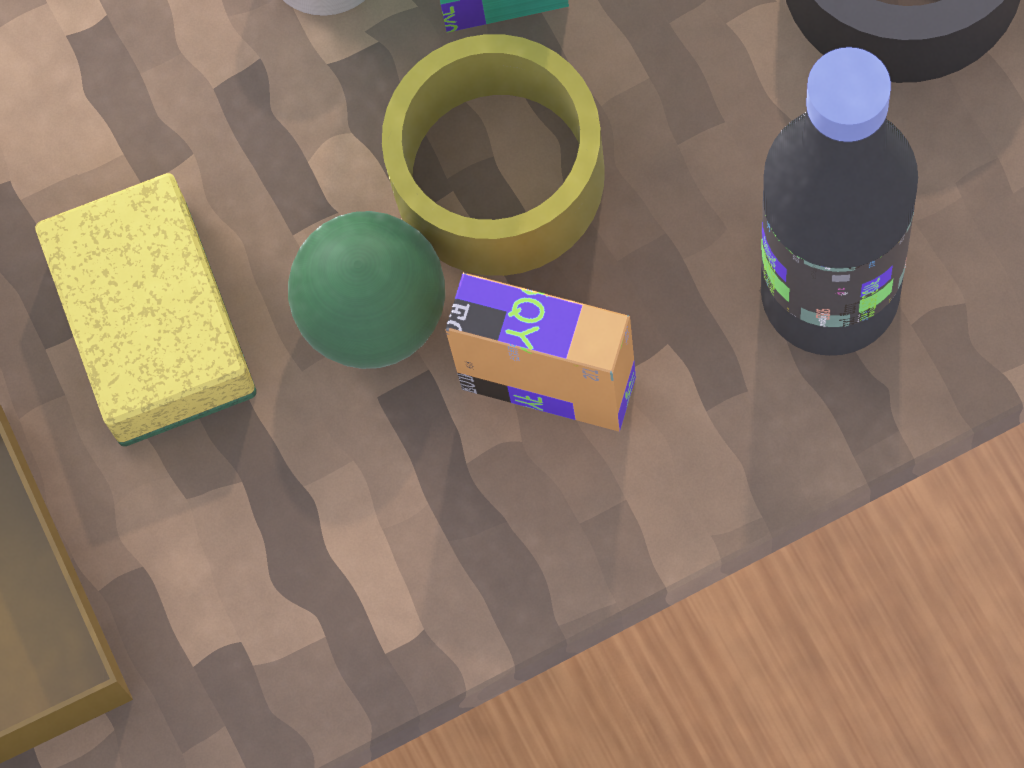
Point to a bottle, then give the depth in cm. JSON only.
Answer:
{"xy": [837, 210], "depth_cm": 123.4}

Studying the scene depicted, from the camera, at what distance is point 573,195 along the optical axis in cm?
136.2

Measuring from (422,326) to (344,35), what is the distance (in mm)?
162

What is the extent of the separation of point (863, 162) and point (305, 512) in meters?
0.31

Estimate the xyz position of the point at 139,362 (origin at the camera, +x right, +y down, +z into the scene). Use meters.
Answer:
(-0.157, -0.009, 1.364)

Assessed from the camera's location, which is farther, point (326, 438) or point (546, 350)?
point (326, 438)

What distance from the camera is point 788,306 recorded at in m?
1.34

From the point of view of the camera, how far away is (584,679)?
2291 mm

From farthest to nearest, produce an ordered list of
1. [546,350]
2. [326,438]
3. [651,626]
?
[651,626] > [326,438] > [546,350]

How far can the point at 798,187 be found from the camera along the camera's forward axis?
1.24 m

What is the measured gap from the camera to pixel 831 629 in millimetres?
2290

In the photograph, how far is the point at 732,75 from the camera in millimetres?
1424

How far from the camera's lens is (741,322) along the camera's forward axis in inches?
54.76

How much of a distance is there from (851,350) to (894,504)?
3.108 ft

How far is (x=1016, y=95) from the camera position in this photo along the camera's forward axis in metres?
1.41

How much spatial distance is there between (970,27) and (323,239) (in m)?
0.29

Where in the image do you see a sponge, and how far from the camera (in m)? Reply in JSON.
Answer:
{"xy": [145, 310], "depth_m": 1.371}

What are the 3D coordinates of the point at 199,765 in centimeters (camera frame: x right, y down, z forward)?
(-13.0, 15.9, 135.0)
